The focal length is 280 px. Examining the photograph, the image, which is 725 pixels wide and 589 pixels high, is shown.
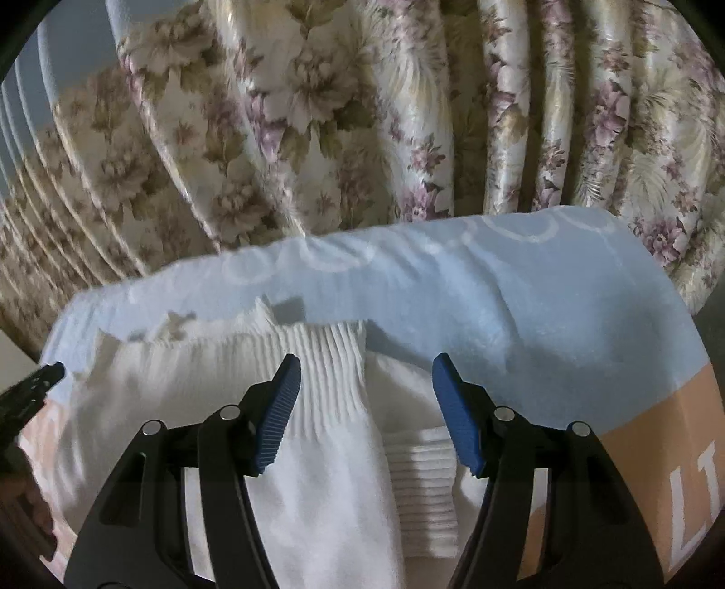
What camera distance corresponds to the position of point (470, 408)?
79 millimetres

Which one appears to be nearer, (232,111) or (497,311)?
(497,311)

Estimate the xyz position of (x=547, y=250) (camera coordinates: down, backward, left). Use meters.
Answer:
(-0.038, -0.224, -0.177)

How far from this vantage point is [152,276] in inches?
12.89

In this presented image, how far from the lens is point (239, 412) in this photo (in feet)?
0.242

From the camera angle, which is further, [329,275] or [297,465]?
[329,275]

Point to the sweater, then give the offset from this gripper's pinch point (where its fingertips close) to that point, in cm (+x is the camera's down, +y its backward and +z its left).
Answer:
[181, 389], offset (4.6, -5.6, 15.0)

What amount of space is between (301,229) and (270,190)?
148 millimetres

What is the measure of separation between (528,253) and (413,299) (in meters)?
0.120

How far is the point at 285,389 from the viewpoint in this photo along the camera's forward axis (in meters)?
0.099

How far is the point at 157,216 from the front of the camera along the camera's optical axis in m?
0.497

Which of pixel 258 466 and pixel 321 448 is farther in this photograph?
pixel 321 448

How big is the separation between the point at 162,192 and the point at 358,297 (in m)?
0.567

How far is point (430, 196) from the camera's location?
40.2 cm

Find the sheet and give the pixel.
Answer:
(544,317)

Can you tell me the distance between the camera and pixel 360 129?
1.364 feet

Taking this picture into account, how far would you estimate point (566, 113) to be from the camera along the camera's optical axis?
26.4 cm

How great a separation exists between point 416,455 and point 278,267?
221 mm

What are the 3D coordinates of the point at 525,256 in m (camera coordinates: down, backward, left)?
(-0.031, -0.225, -0.150)
